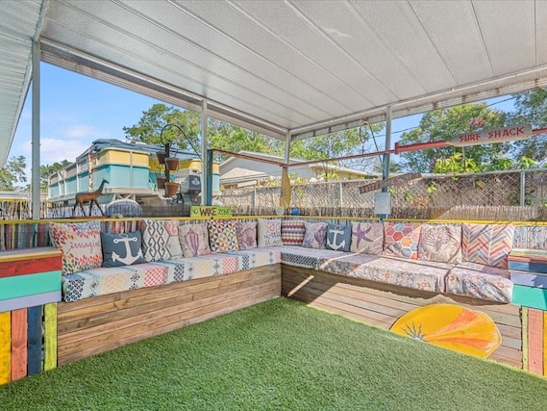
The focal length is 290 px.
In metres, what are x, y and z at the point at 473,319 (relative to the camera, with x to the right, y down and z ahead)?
(1.55, 0.88, 2.30)

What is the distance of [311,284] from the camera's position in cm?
331

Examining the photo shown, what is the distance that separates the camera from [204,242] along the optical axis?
10.8 feet

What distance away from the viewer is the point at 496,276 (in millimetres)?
2288

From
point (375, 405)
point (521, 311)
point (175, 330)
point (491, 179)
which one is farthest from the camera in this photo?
point (491, 179)

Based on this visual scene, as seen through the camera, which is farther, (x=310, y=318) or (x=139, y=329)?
(x=310, y=318)

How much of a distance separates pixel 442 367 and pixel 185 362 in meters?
1.79

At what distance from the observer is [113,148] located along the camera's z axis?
347 cm

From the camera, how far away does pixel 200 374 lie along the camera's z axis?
1864mm

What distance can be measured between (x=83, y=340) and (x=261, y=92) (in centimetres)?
311

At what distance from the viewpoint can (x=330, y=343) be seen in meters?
2.36

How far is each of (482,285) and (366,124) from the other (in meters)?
2.85

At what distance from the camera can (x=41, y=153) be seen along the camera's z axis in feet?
8.64

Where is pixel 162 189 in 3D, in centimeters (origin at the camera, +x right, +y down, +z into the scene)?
(-137, -20, 356)

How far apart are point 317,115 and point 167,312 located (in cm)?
340

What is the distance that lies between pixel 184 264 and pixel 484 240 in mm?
2854

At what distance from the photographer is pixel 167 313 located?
254 centimetres

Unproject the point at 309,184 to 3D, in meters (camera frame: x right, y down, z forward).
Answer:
(0.56, -0.34, 4.65)

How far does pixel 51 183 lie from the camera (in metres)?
3.31

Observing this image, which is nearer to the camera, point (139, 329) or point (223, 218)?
point (139, 329)

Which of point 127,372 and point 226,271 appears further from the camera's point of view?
point 226,271

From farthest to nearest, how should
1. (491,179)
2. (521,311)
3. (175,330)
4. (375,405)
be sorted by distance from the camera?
(491,179) → (175,330) → (521,311) → (375,405)

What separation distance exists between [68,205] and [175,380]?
2.08 metres
